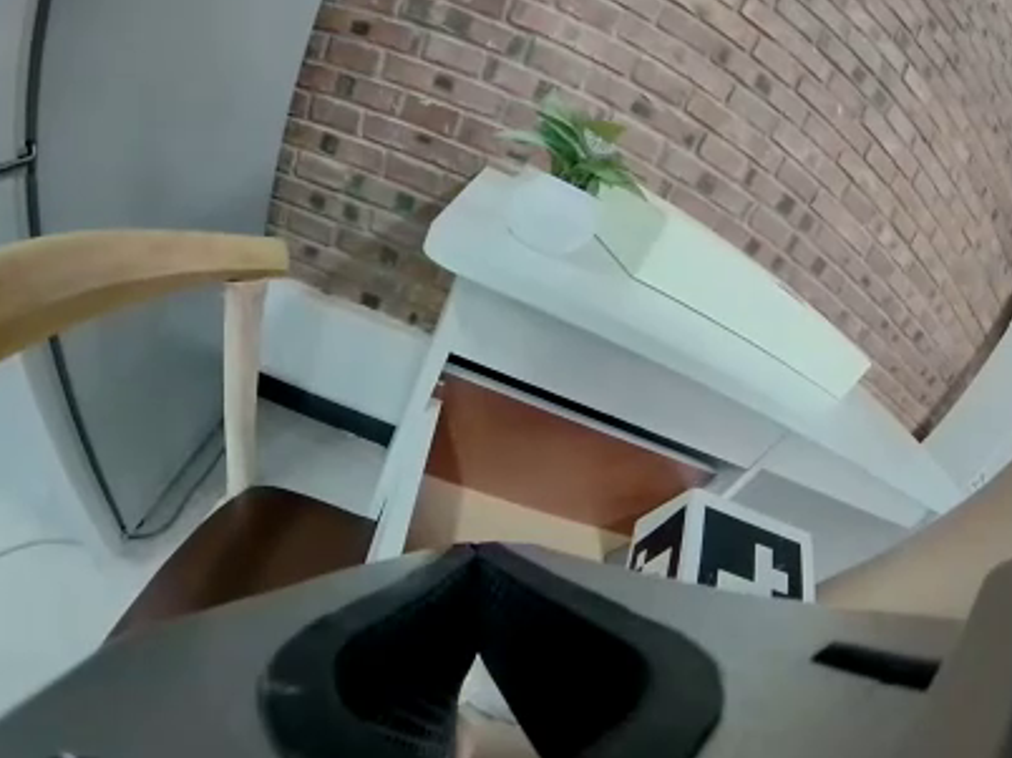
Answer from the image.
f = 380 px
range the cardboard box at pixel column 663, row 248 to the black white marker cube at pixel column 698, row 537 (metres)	0.227
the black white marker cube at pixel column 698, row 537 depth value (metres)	0.126
